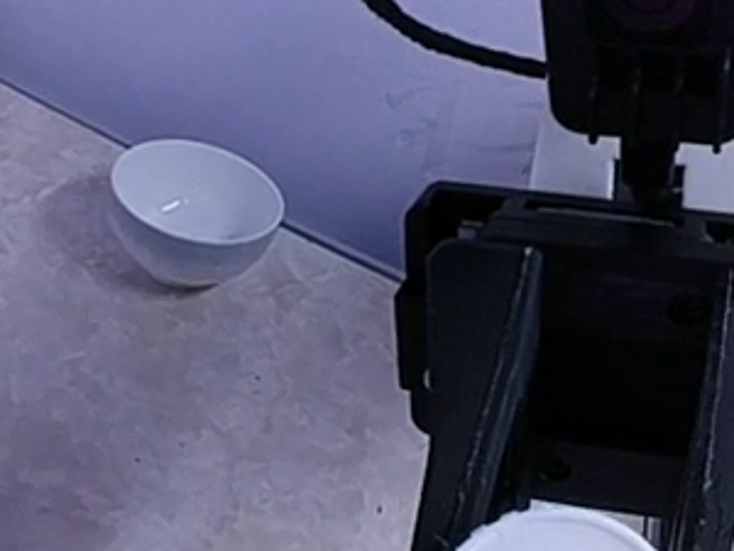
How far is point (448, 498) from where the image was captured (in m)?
0.125

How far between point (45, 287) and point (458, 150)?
34.3 centimetres

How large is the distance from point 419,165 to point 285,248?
13.8cm

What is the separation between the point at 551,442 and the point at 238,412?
37.0cm

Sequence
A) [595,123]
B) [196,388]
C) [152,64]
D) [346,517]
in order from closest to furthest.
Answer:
[595,123], [346,517], [196,388], [152,64]

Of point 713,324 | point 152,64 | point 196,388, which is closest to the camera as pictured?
point 713,324

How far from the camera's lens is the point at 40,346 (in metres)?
0.494

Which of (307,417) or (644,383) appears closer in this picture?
(644,383)

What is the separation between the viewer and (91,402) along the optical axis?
47.6cm

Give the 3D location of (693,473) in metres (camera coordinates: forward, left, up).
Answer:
(0.120, -0.048, -0.030)

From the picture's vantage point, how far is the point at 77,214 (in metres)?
0.602

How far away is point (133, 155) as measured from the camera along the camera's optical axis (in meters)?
0.566

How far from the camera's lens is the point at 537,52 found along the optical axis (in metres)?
0.633

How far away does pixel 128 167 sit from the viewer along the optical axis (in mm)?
559

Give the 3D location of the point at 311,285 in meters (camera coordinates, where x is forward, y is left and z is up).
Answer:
(0.632, 0.040, -0.007)

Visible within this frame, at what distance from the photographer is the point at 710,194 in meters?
0.180

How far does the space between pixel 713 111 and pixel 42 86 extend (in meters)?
0.757

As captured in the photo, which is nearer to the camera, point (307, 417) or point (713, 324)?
point (713, 324)

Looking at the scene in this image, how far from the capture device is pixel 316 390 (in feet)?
1.801

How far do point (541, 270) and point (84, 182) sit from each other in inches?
21.64

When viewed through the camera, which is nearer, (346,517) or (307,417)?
(346,517)

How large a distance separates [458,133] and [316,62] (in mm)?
130

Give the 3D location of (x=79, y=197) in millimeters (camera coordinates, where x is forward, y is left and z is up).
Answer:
(618, 214, 55)
